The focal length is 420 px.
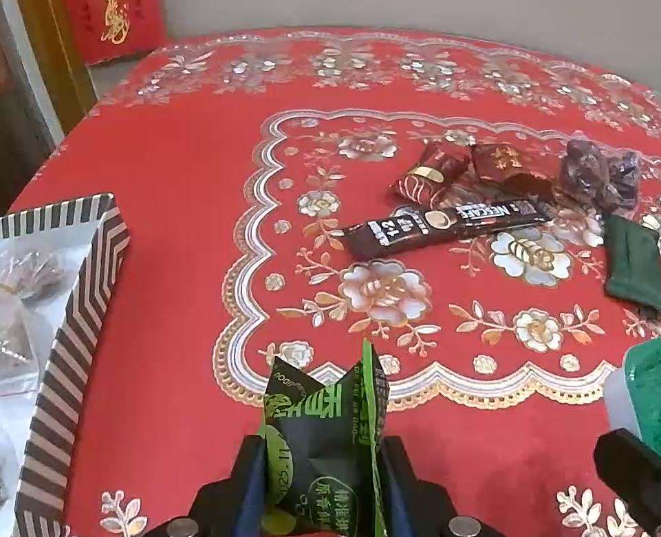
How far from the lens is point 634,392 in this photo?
10.0 cm

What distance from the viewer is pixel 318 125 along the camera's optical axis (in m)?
0.345

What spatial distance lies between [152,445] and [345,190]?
7.79 inches

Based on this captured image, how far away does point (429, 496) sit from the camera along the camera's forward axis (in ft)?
0.265

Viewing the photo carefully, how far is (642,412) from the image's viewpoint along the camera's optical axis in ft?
0.317

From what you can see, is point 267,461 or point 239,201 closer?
point 267,461

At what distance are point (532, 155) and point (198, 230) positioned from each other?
27.8 cm

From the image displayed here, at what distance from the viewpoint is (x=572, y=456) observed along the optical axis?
161 millimetres

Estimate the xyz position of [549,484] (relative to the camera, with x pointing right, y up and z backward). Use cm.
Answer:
(10.1, -9.2, -15.3)

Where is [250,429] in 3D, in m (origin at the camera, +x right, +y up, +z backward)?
(-0.035, -0.070, -0.172)

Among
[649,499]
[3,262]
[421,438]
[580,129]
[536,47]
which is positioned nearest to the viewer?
[649,499]

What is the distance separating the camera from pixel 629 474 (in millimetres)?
87

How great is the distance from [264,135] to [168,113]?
0.121 metres

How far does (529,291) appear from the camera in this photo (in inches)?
8.96

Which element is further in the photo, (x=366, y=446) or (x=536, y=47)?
(x=536, y=47)

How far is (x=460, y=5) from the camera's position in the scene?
1.775 feet

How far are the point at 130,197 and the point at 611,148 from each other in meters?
0.456

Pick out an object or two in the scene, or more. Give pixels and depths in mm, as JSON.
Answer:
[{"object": "striped box", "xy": [75, 341], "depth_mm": 173}]
